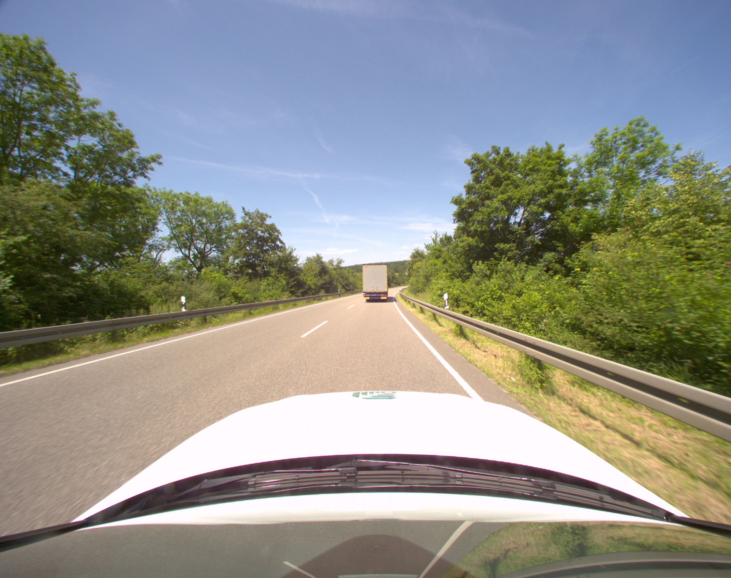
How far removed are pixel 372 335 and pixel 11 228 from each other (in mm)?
11237

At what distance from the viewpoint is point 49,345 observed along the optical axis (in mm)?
7507

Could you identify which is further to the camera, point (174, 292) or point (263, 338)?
point (174, 292)

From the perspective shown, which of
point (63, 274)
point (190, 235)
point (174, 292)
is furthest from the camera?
point (190, 235)

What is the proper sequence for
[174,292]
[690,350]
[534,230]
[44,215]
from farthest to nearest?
[534,230] > [174,292] > [44,215] > [690,350]

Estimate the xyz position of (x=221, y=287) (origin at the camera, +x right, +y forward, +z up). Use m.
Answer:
(-11.21, 20.62, 0.00)

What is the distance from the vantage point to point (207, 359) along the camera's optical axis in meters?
6.05

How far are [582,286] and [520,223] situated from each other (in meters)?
12.2

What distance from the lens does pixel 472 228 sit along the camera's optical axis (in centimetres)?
1641

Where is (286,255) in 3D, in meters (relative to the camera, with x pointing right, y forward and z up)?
(-9.99, 32.30, 3.69)

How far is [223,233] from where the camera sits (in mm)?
38156

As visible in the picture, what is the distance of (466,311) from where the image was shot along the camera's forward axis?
50.7 ft

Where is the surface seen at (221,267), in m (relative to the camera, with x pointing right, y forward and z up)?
(-20.50, 37.51, 2.66)

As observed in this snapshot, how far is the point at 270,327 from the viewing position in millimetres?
10998

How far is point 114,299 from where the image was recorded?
11293mm

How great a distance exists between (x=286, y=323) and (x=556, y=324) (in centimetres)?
1010

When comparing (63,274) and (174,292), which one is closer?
(63,274)

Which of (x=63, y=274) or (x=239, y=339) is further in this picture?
(x=63, y=274)

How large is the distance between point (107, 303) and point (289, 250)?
73.1 feet

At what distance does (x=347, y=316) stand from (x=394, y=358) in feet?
29.2

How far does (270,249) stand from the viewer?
112 ft

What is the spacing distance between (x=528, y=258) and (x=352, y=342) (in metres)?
16.0

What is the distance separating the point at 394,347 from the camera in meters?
6.93
